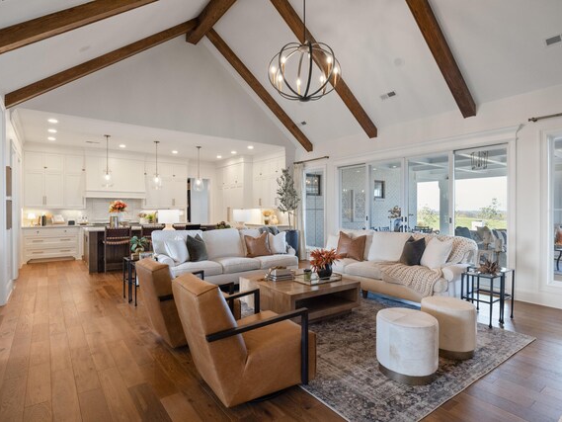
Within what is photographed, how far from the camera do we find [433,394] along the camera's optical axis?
89.0 inches

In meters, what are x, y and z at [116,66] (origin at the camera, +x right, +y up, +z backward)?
(-3.06, 2.68, -5.96)

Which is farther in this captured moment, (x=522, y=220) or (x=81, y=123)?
(x=81, y=123)

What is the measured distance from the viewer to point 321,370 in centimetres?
260

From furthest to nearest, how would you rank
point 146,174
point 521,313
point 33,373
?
point 146,174
point 521,313
point 33,373

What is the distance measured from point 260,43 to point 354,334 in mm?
5489

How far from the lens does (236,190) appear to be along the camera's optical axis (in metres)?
10.1

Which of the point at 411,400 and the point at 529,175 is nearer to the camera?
the point at 411,400

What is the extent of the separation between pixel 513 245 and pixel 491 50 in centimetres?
277

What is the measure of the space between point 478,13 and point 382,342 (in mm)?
4131

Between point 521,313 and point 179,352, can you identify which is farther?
point 521,313

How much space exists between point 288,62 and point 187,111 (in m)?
2.33

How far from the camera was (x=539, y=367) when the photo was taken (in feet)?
8.75

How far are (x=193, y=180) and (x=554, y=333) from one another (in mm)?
9548

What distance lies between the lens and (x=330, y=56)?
3665 mm

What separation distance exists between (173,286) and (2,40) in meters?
2.90

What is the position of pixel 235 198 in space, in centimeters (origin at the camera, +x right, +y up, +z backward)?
(-143, 40, -1011)

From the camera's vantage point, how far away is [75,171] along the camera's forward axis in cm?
850

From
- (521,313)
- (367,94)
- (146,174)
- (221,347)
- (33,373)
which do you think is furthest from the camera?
(146,174)

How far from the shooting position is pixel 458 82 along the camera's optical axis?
4782mm

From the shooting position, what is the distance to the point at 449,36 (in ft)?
14.5

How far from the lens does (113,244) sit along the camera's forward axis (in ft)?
21.6

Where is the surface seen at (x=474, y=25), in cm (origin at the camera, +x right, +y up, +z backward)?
(249, 239, -416)
